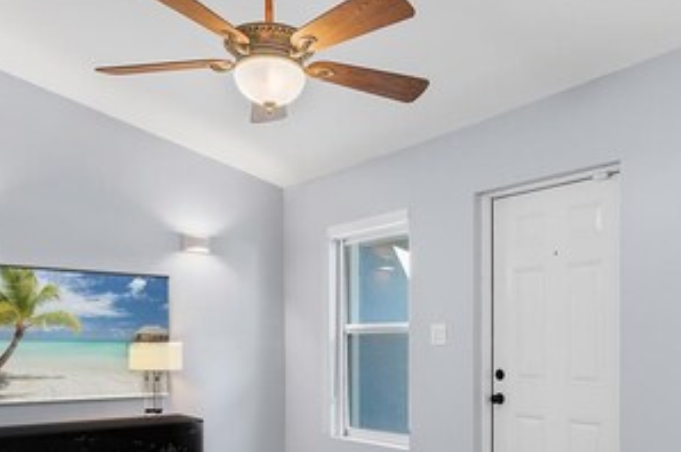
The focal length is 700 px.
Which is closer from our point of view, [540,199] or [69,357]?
[540,199]

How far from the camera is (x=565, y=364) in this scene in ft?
12.0

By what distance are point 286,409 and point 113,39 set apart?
3.07 metres

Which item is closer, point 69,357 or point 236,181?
point 69,357

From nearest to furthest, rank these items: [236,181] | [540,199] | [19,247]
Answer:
[540,199] → [19,247] → [236,181]

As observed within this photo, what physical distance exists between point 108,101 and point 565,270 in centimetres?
329

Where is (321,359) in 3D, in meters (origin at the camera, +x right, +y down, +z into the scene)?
(-0.14, 1.06, 5.37)

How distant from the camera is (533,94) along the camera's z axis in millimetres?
3836

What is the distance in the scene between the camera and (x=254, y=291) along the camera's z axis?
573 cm

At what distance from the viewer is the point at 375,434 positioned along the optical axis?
4.98 metres

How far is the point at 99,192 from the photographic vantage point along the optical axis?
16.8ft

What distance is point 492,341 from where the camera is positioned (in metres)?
4.09

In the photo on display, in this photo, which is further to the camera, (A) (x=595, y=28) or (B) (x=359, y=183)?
(B) (x=359, y=183)

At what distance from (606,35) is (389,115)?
4.95 feet

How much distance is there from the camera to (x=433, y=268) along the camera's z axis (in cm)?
445

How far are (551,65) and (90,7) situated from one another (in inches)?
94.3

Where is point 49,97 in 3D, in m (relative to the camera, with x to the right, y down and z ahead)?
(-1.95, -0.83, 5.03)

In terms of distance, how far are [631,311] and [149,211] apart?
139 inches

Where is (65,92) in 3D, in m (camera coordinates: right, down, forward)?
(-1.85, -0.87, 5.05)

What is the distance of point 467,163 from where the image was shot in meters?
4.27

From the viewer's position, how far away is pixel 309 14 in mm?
3566

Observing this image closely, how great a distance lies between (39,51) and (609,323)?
3690 millimetres

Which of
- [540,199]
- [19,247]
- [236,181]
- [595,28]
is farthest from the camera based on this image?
[236,181]
